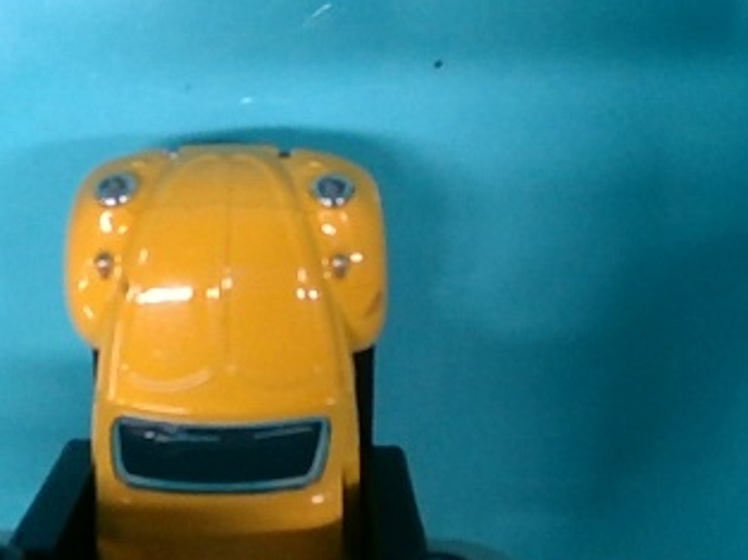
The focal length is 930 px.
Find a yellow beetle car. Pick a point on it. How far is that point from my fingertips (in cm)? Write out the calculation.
Where the fingertips would meet: pixel (233, 528), depth ~ 16.4 cm
Yellow beetle car: pixel (222, 263), depth ~ 13.1 cm
Ahead = object depth - fingertip depth = 13.1 - 16.4 = -3.3 cm
Right of the fingertips ~ 0.1 cm
Down from the fingertips ~ -5.0 cm
Distance = sqrt(ahead**2 + right**2 + down**2) = sqrt((-3.3)**2 + 0.1**2 + (-5.0)**2) = 6.0 cm
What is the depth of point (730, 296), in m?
0.169
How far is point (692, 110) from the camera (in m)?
0.161
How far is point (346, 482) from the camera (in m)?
0.131
